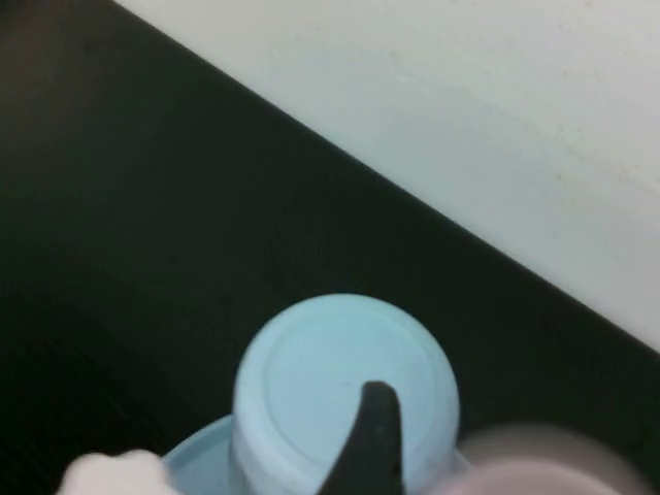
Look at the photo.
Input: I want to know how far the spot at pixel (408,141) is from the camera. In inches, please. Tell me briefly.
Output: The spot at pixel (408,141) sits 13.7 inches from the camera.
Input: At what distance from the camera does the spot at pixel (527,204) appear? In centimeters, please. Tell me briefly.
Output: Along the camera's viewing axis, the spot at pixel (527,204) is 32.5 centimeters out.
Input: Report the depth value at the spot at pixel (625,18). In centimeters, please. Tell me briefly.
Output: The camera sees the spot at pixel (625,18) at a depth of 23.0 centimeters.
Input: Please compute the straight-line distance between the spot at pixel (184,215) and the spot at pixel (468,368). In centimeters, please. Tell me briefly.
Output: Going straight from the spot at pixel (184,215) to the spot at pixel (468,368) covers 17.5 centimeters.
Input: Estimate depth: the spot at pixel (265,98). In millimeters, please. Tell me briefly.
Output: The camera is separated from the spot at pixel (265,98) by 409 millimeters.
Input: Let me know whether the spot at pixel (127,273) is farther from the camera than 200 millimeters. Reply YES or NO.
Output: YES
